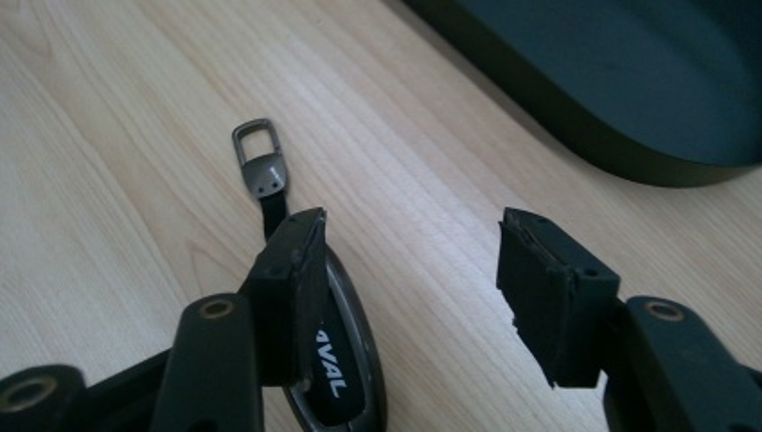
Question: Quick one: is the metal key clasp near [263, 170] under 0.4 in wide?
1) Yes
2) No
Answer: 2

